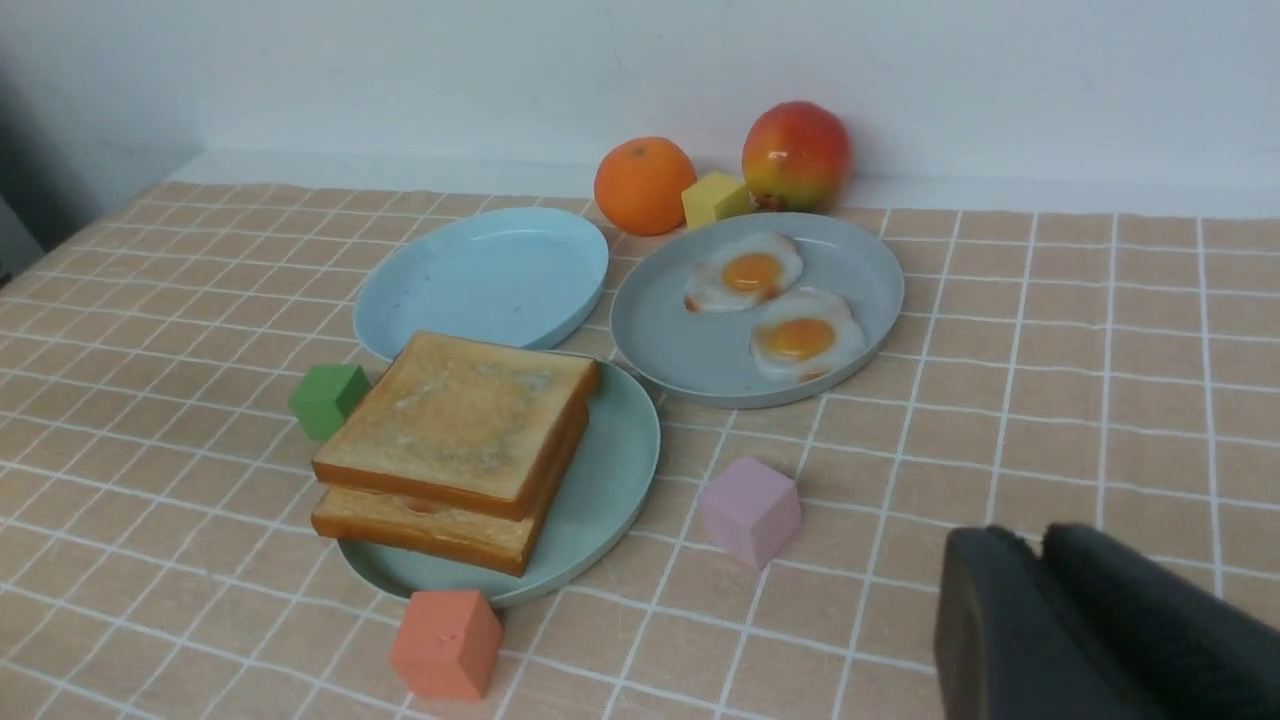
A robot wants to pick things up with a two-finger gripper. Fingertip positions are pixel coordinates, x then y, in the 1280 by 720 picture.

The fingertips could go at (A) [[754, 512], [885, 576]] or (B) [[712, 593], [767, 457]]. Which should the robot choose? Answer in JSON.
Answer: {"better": "B", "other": "finger_hits_object"}

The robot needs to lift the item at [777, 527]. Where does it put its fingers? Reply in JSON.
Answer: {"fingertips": [[671, 514], [839, 534]]}

